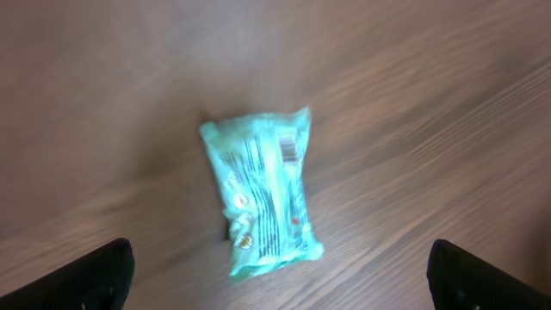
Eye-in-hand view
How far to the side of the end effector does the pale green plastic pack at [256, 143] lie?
Left 1.4 cm.
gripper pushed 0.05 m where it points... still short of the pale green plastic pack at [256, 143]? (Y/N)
Y.
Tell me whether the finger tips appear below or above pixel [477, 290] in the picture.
Above.
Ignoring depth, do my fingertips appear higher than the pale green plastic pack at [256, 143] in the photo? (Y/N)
N.
